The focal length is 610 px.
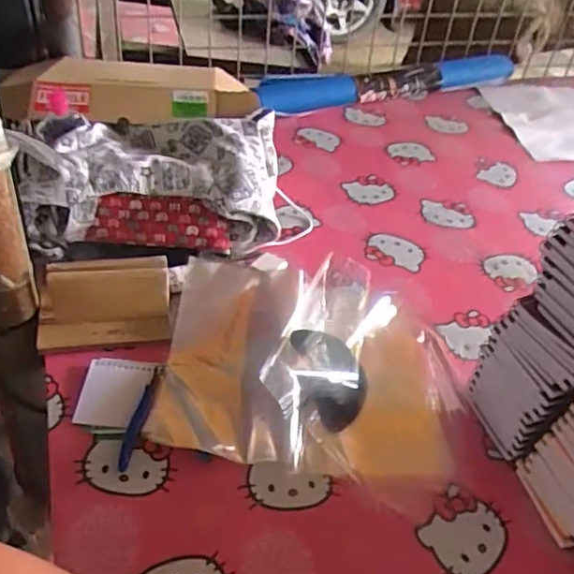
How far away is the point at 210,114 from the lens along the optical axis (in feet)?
2.91

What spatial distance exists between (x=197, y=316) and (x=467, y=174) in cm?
57.6

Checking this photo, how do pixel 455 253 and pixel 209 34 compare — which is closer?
pixel 455 253

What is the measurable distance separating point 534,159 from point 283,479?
804 millimetres

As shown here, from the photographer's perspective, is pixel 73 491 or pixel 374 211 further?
pixel 374 211

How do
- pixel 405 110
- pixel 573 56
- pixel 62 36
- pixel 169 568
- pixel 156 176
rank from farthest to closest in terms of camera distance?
pixel 573 56, pixel 405 110, pixel 62 36, pixel 156 176, pixel 169 568

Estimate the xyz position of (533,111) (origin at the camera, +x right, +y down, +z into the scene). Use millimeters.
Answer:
(475, -338, 1215)

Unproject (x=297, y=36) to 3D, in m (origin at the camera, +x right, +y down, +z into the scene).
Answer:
(0.023, -0.584, 1.449)

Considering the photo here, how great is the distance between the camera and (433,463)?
1.988 ft

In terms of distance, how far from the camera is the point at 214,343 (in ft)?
2.24

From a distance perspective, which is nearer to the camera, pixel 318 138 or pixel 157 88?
pixel 157 88

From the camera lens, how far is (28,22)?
138.9 centimetres

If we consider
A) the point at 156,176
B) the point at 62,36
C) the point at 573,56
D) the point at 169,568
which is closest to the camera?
the point at 169,568

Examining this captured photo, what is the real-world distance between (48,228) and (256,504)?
440 mm

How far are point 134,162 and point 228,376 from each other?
310mm

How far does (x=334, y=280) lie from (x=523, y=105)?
706mm

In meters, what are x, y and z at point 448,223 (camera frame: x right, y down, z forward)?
(0.240, -0.094, 0.926)

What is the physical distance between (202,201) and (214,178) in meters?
0.04

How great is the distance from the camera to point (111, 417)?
1.989ft

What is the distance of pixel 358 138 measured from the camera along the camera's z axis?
1.10m

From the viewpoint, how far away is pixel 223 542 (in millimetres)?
526

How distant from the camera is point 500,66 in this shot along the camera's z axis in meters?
1.34

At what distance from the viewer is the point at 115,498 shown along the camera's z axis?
544 mm
